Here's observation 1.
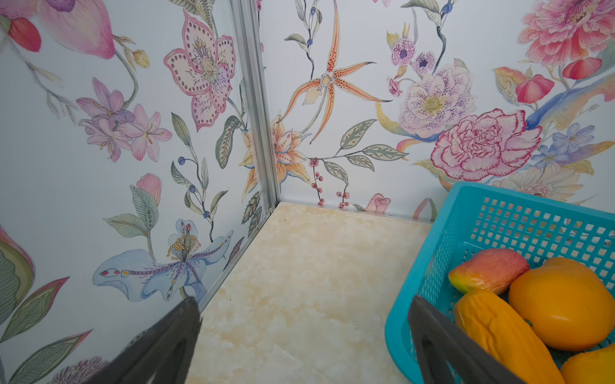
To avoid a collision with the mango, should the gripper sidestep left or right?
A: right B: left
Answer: B
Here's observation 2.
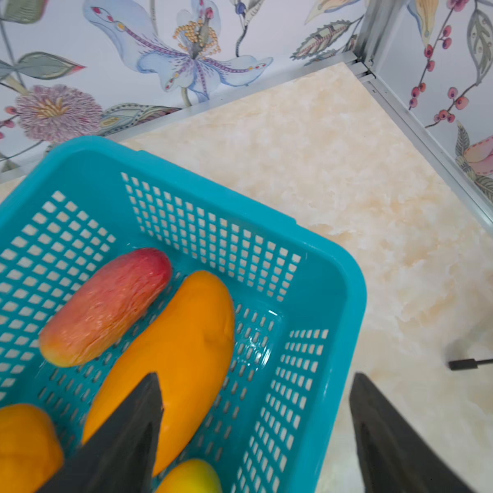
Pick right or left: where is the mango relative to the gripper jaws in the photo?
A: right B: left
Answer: B
